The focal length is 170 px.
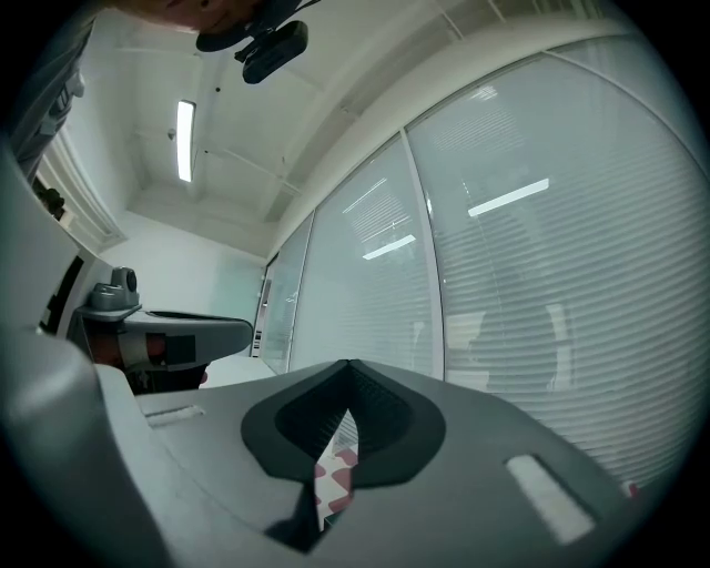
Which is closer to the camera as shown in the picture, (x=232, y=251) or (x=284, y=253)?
(x=284, y=253)

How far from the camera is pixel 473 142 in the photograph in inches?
17.65

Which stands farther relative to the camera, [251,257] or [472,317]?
[251,257]

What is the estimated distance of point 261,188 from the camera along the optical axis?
232.9 centimetres

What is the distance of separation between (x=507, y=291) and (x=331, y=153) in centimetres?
217.7

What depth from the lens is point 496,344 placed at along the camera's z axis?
31.7 centimetres

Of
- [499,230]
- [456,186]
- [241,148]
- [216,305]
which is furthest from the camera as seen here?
[216,305]

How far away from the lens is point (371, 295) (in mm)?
676

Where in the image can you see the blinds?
(555,277)

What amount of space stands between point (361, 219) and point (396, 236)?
0.305 meters

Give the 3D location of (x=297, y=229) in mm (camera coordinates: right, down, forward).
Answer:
(-644, -592, 1776)

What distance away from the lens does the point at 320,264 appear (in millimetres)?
1101

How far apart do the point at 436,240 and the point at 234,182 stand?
3125 millimetres

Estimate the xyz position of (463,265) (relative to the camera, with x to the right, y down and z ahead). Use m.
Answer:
(0.307, -0.046, 0.429)

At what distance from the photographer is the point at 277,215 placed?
2.990 metres

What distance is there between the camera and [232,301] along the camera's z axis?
225.7 centimetres

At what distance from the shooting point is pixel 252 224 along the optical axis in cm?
275.9

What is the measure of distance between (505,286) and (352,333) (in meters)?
0.571
